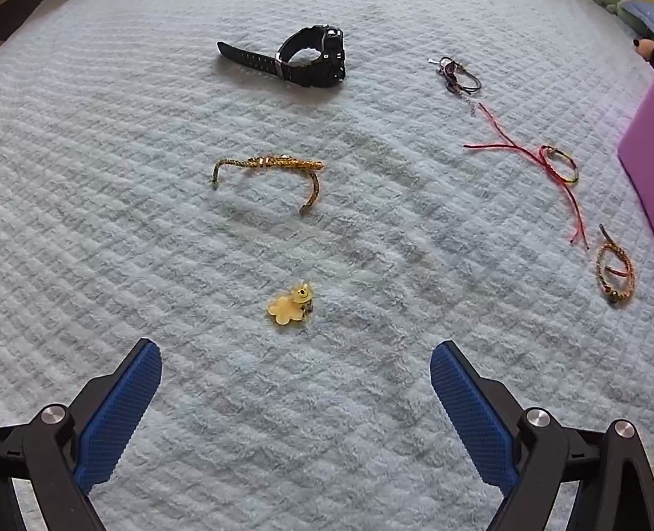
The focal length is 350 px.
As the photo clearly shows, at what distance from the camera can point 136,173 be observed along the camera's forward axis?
23.7 centimetres

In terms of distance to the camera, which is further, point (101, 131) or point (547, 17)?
point (547, 17)

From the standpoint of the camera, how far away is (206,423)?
0.170m

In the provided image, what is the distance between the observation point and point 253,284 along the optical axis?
20.6 cm

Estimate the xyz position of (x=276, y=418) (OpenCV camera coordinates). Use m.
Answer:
(-0.025, 0.082, 0.174)

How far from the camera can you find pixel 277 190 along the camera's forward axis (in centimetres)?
23.7

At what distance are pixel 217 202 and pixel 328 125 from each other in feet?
0.353

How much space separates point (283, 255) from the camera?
215 millimetres

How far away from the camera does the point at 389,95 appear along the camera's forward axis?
0.938ft

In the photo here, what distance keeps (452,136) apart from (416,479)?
0.831ft

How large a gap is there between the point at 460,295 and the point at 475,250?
35mm

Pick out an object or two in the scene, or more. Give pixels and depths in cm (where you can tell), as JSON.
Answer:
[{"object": "yellow flower charm", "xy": [291, 307], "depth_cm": 19.9}, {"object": "black watch", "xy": [308, 56]}, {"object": "red string bracelet", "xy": [554, 164]}, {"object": "pale blue bedspread", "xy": [125, 264], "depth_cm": 20.7}, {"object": "gold braided bracelet", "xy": [268, 163]}, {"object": "dark cord bracelet", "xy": [460, 73]}]

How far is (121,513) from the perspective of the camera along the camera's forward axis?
0.456 feet

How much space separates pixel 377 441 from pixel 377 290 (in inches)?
3.45

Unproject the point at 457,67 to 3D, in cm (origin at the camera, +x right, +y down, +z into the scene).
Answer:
(14.5, -21.0, 31.5)

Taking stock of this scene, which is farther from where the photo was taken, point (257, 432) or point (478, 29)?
point (478, 29)

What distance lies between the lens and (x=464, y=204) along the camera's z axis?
236mm

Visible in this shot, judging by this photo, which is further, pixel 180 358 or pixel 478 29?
pixel 478 29
